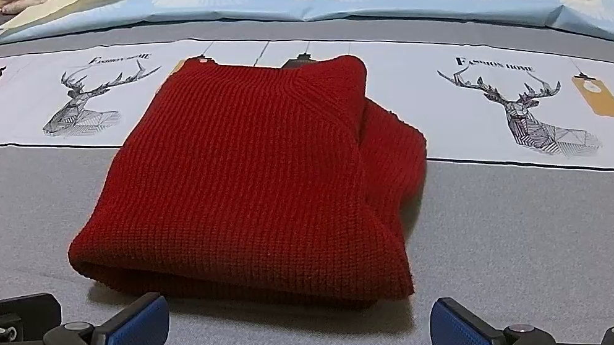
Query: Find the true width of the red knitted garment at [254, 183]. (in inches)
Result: 10.7 in wide.
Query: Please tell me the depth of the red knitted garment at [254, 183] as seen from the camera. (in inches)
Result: I'd estimate 13.5 in.
